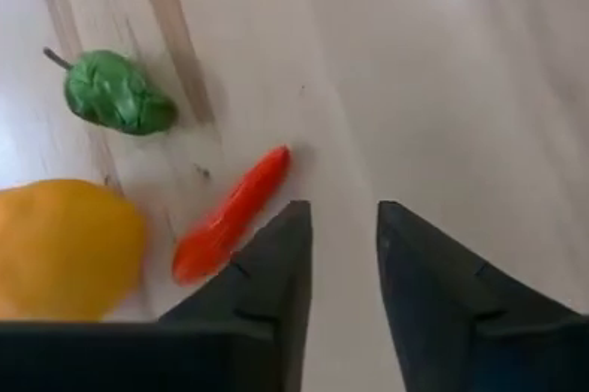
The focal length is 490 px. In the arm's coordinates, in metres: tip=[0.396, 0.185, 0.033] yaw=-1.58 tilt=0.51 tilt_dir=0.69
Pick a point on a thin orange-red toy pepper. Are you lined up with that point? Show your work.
Thin orange-red toy pepper: at (229, 216)
Where the gripper would land: (383, 208)
Offset right in the image: about -0.048 m
Offset up in the image: about -0.003 m
Image right, in the arm's axes = (cos(yaw), sin(yaw)) = (cos(-1.58), sin(-1.58)) = (-0.009, -1.000)
Image up, in the arm's axes = (-sin(yaw), cos(yaw)) = (1.000, -0.009)
Move = offset right * image right + offset up * image up = -0.048 * (-0.009, -1.000) + (-0.003) * (1.000, -0.009) = (-0.003, 0.048) m
Target = tip + move = (0.396, 0.185) + (-0.003, 0.048) = (0.393, 0.233) m
Length of the move = sqrt((-0.003)^2 + 0.048^2) = 0.048 m
Lined up (within 0.02 m)? 0.048 >= 0.02, so no
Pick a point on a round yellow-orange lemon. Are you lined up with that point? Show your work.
Round yellow-orange lemon: at (23, 252)
Where the gripper would land: (383, 208)
Offset right in the image: about -0.087 m
Offset up in the image: about -0.010 m
Image right, in the arm's axes = (cos(yaw), sin(yaw)) = (cos(-1.58), sin(-1.58)) = (-0.009, -1.000)
Image up, in the arm's axes = (-sin(yaw), cos(yaw)) = (1.000, -0.009)
Move = offset right * image right + offset up * image up = -0.087 * (-0.009, -1.000) + (-0.010) * (1.000, -0.009) = (-0.009, 0.087) m
Target = tip + move = (0.396, 0.185) + (-0.009, 0.087) = (0.387, 0.272) m
Length of the move = sqrt((-0.009)^2 + 0.087^2) = 0.087 m
Lined up (within 0.02 m)? 0.087 >= 0.02, so no
